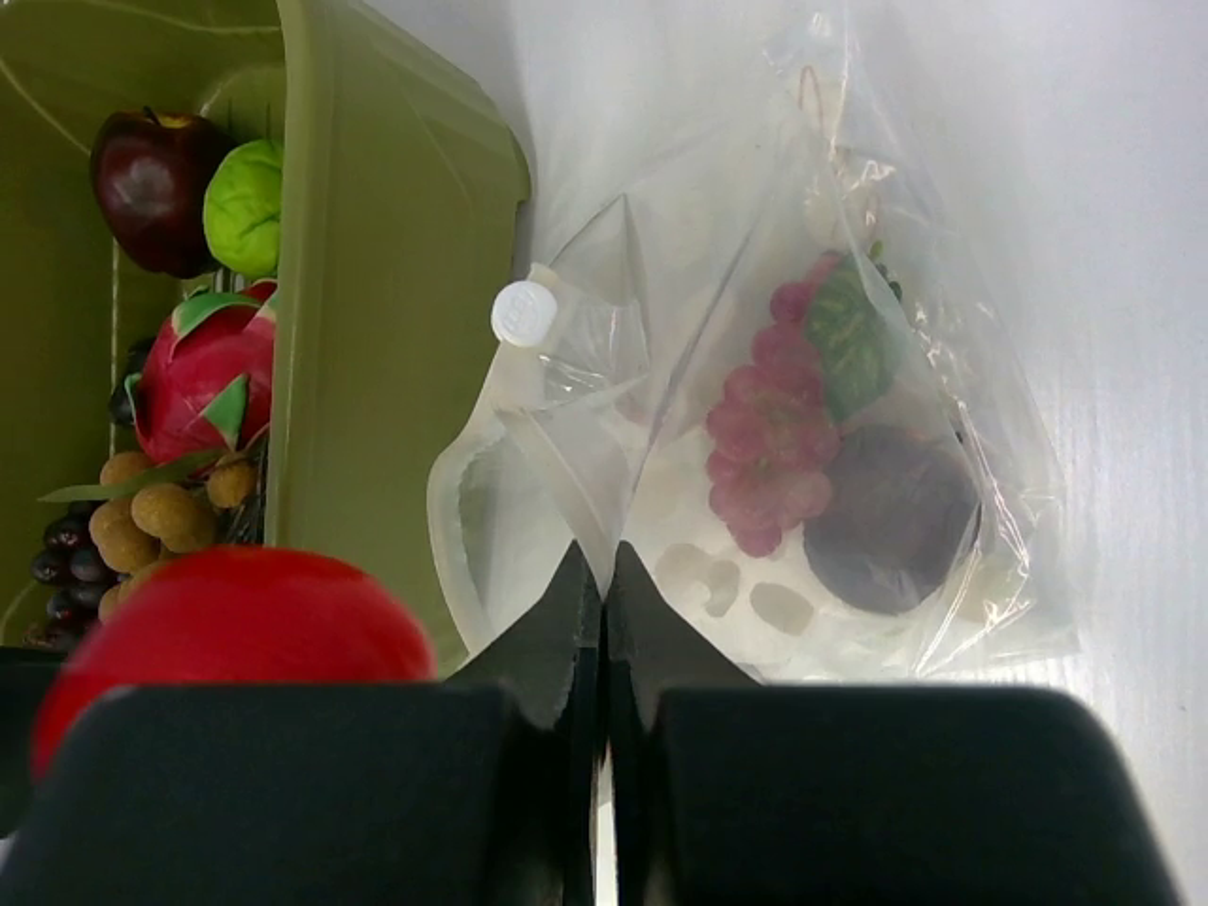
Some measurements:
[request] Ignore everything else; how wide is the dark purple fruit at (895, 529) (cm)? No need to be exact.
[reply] 6cm
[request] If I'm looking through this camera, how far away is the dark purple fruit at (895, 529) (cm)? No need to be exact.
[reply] 30cm
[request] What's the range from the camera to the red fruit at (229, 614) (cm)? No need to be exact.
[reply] 15cm
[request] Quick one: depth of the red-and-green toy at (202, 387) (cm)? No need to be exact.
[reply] 34cm
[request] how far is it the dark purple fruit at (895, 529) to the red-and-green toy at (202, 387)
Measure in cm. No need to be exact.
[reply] 31cm
